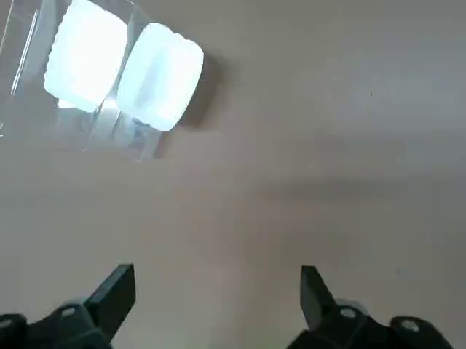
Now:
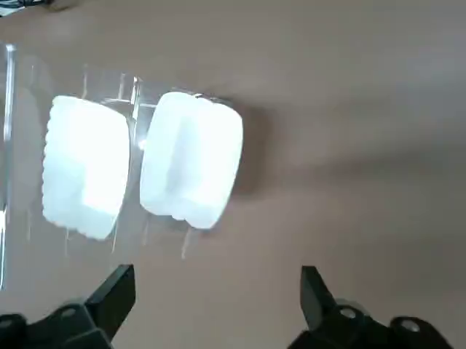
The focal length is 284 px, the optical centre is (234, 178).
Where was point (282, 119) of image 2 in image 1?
[229, 71]
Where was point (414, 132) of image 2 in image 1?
[315, 98]
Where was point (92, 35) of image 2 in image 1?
out of view
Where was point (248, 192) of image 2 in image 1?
[195, 123]
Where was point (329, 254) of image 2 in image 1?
[247, 178]
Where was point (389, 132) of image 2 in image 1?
[299, 95]
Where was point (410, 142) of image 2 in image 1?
[311, 104]
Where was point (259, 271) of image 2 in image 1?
[194, 187]
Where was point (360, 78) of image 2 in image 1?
[286, 53]
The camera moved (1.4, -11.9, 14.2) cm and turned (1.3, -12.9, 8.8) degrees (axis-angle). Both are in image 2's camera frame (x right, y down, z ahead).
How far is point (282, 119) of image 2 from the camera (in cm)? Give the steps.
In image 1: (229, 71)
Lens distortion: small
Corrected for the turn = (229, 71) rotated by (-1.3, 12.9, -8.8) degrees = (277, 74)
Shift in y = 74 - 119 = -45 px
Pixels from centre = 74 - 178 = -104 px
Depth = (focal length × move down - pixels from centre × move ahead) / shift = (284 × (-11.9) - (-104) × 14.2) / (-45) = (-3379.6 - (-1476.8)) / (-45) = -1902.8 / (-45) = 42.3 cm
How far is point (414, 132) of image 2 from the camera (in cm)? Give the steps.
In image 1: (315, 98)
Lens distortion: small
Corrected for the turn = (315, 98) rotated by (-1.3, 12.9, -8.8) degrees = (375, 80)
Shift in y = 80 - 132 = -52 px
Pixels from centre = 80 - 178 = -98 px
Depth = (focal length × move down - pixels from centre × move ahead) / shift = (284 × (-11.9) - (-98) × 14.2) / (-52) = (-3379.6 - (-1391.6)) / (-52) = -1988 / (-52) = 38.2 cm
